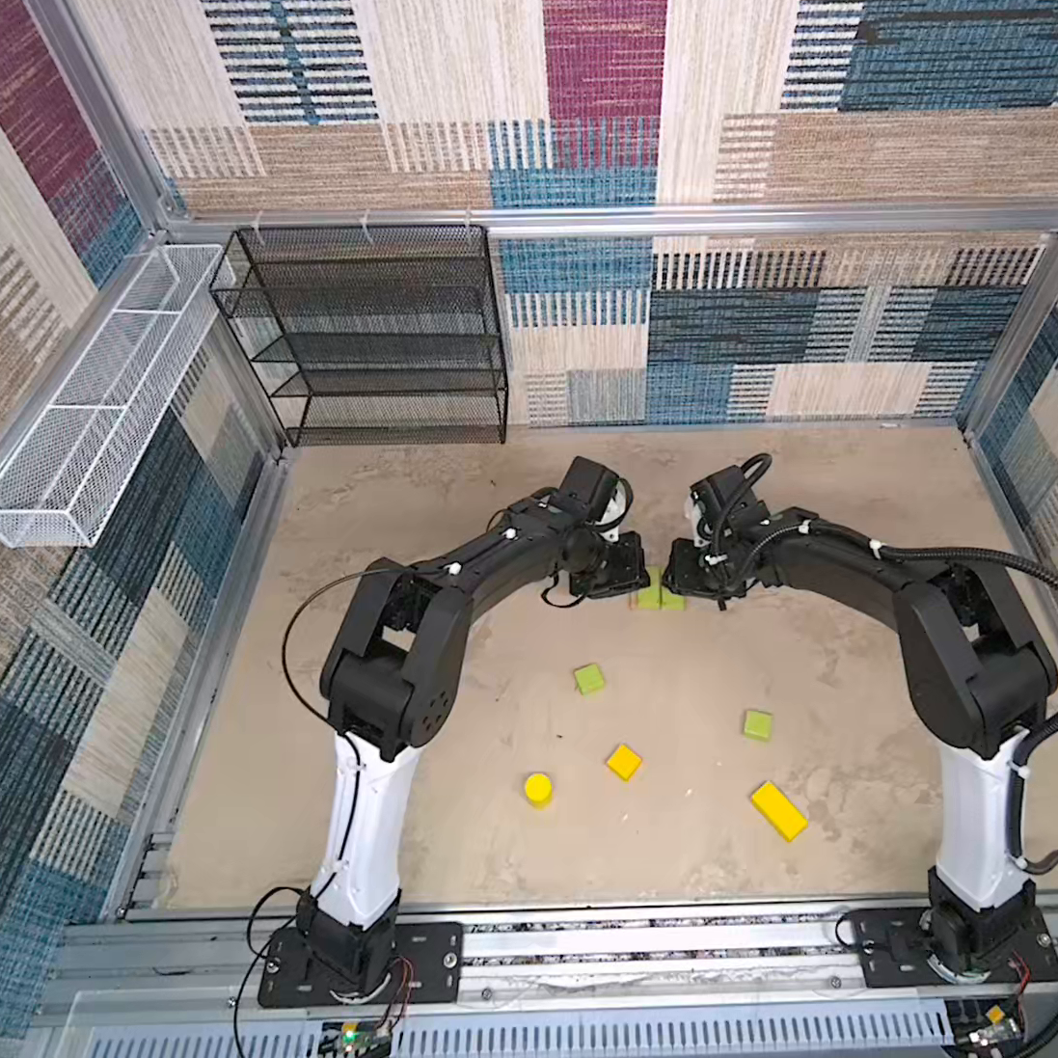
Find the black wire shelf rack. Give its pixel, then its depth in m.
(356, 338), 1.126 m
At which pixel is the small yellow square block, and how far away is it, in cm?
(624, 762), 87.3 cm
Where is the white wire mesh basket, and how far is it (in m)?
(79, 444), 0.753 m
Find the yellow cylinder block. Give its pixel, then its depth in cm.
(540, 791), 83.5 cm
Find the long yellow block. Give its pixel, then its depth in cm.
(769, 800), 84.6 cm
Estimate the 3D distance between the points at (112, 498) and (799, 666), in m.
0.806
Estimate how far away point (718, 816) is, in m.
0.842
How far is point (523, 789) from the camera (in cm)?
83.8
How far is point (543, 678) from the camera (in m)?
0.947
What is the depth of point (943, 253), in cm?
102.9
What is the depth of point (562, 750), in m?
0.892
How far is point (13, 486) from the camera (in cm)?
67.2
